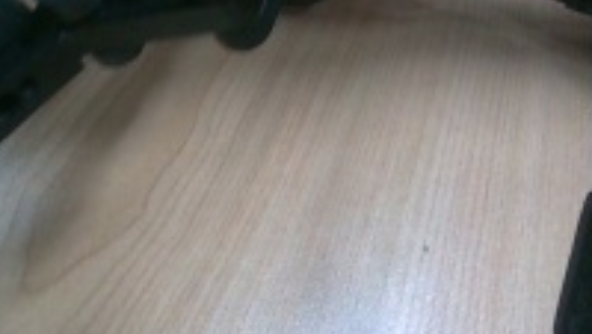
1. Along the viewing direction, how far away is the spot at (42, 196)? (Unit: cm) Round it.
14 cm
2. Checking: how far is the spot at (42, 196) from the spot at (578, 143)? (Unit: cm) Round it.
17 cm
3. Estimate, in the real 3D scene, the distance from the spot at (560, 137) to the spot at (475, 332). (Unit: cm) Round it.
9 cm
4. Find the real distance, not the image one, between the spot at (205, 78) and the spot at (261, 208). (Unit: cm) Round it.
5 cm
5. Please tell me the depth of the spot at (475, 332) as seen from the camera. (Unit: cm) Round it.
16 cm
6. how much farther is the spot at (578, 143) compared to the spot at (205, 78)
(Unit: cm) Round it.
4 cm
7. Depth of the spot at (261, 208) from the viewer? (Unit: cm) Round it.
16 cm
